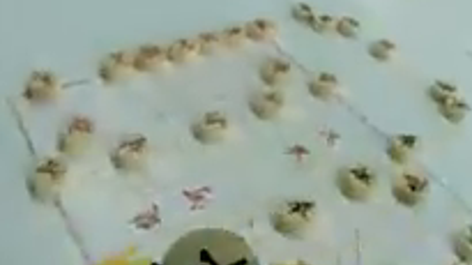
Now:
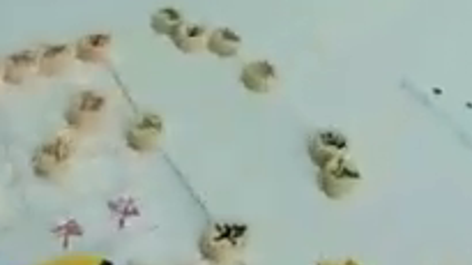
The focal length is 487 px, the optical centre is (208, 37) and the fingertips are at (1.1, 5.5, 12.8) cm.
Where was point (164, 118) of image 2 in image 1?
[335, 75]
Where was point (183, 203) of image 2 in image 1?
[365, 130]
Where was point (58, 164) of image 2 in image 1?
[277, 108]
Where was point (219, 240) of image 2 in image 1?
[402, 146]
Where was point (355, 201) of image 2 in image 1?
[471, 126]
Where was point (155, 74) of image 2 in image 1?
[309, 48]
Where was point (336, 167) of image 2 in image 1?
[452, 103]
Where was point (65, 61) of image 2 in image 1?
[240, 39]
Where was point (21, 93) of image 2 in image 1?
[216, 62]
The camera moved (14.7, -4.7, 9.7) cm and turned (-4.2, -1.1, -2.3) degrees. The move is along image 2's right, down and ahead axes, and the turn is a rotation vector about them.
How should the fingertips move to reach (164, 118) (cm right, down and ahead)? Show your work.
Same point in image 1: (335, 75)
Lens distortion: small
Corrected for the turn = (335, 75) rotated by (4.2, 1.1, 2.3) degrees = (344, 45)
Disparity in x = 344 - 164 = 180 px
Pixels from centre = 344 - 208 = 136 px
Depth = (focal length * move right - pixels from centre * move ahead) / disparity = (487 * 14.7 - 136 * 9.7) / 180 = (7158.9 - 1319.2) / 180 = 5839.7 / 180 = 32.4 cm
Right of the camera = (x - centre x) * depth / focal length = (164 - 208) * 32.4 / 487 = -2.9 cm
Down from the camera = (y - centre y) * depth / focal length = (118 - 37) * 32.4 / 487 = 5.4 cm
From the fingertips = (right, down, depth) - fingertips = (-2.9, 5.4, 32.4) - (1.1, 5.5, 12.8) = (-4.0, -0.1, 19.6) cm
If I closed now, would that point be between the fingertips? no
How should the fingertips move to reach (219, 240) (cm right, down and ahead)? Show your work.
Same point in image 1: (402, 146)
Lens distortion: too large to triangulate
Depth by eye ~ 24.8 cm
Right of the camera ~ 0.6 cm
Down from the camera ~ 11.0 cm
From the fingertips = (right, down, depth) - fingertips = (0.6, 11.0, 24.8) - (1.1, 5.5, 12.8) = (-0.5, 5.5, 12.0) cm
If I closed now, would that point be between the fingertips? no
